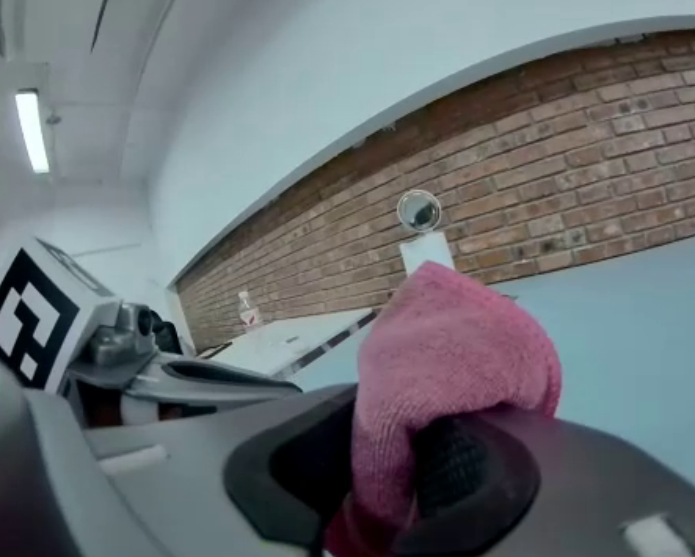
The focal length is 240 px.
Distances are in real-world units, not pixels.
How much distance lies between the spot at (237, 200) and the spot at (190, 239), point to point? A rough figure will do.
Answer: 102 centimeters
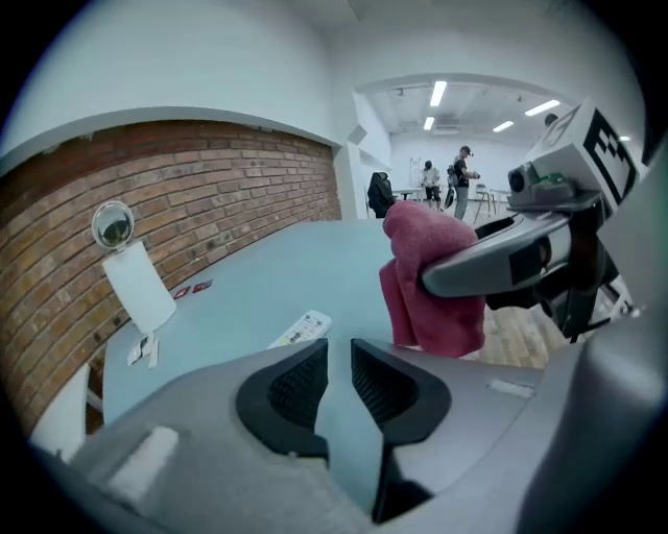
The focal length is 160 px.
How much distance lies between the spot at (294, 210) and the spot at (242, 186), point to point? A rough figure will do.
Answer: 45 centimeters
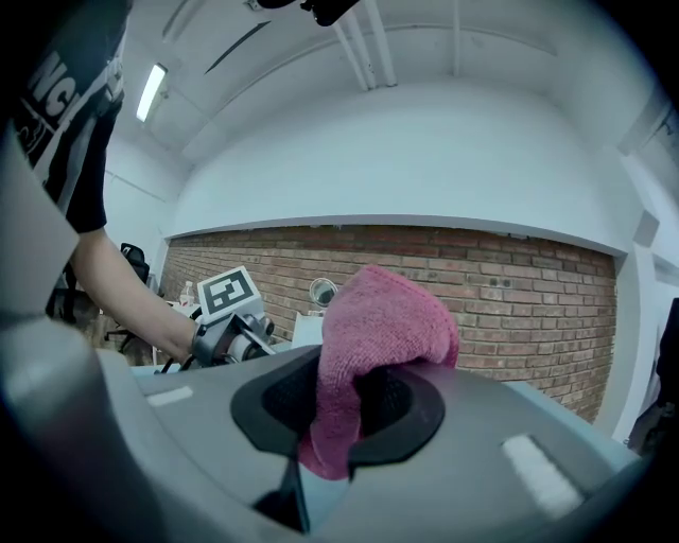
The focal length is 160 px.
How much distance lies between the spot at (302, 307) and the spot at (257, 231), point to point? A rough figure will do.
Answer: 72 centimeters
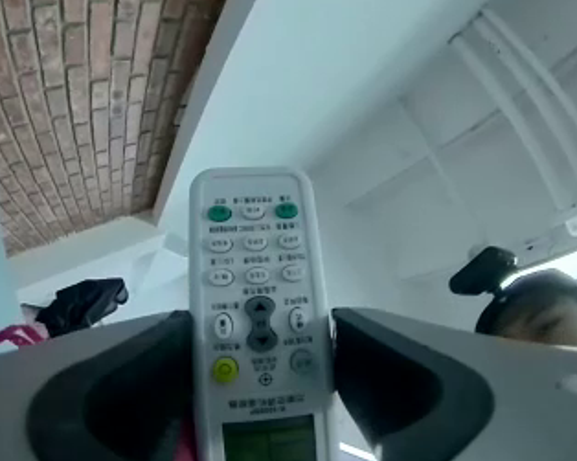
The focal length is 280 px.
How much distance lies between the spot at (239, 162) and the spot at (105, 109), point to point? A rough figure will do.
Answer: 79 centimeters
